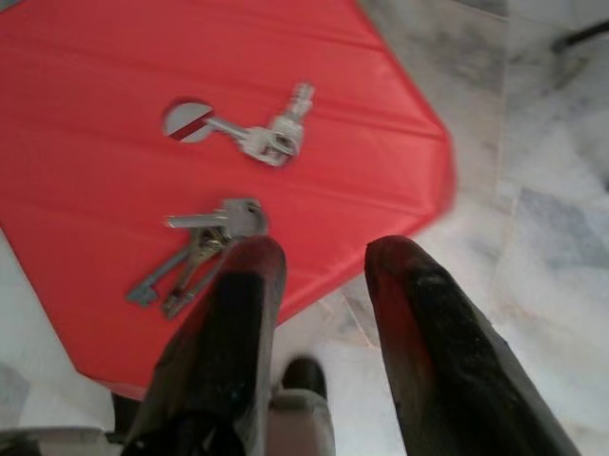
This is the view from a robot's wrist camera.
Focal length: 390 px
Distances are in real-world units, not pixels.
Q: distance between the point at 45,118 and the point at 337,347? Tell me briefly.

About 53.1 centimeters apart.

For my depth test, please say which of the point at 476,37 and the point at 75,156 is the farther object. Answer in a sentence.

It would be the point at 476,37.

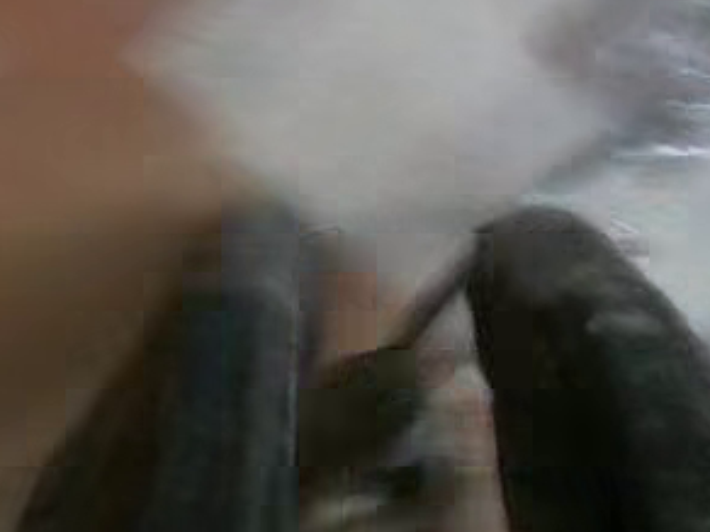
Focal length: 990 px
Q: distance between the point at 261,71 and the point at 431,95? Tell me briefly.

About 1.9 centimeters apart.

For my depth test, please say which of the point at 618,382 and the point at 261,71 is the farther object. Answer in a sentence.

It would be the point at 261,71.

